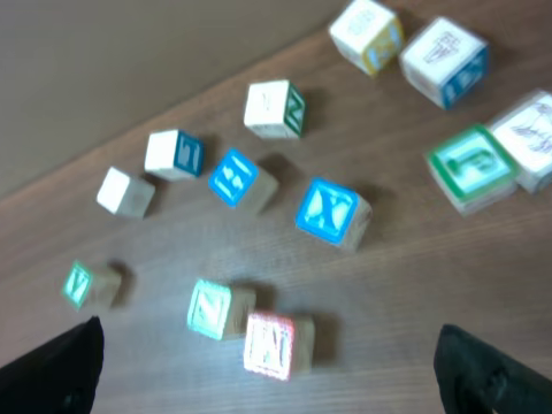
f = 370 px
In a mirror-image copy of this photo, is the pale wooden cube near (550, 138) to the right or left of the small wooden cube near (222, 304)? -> left
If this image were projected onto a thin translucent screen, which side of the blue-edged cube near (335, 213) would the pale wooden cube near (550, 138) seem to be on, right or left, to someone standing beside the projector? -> right
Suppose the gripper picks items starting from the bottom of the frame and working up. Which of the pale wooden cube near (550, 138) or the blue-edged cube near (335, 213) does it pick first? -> the blue-edged cube
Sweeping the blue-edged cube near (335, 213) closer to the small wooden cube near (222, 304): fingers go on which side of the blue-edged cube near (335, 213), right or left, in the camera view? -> right
